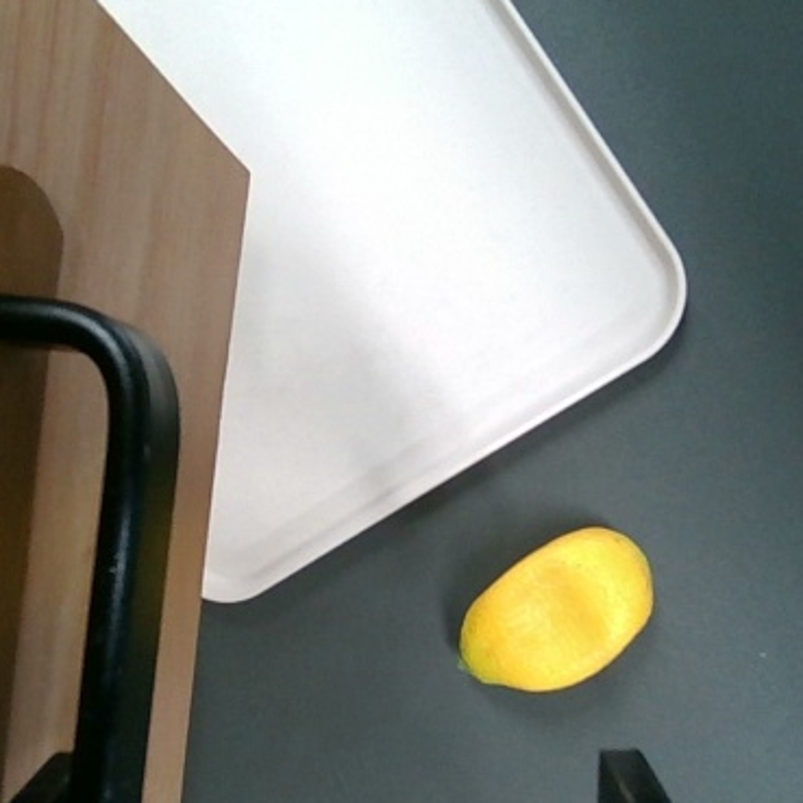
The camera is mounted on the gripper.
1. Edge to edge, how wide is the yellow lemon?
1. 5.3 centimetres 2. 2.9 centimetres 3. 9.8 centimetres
1
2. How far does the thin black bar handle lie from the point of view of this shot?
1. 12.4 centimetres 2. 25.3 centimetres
1
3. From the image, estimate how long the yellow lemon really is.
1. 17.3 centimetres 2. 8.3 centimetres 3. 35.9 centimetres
2
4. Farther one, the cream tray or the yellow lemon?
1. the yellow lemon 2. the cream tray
2
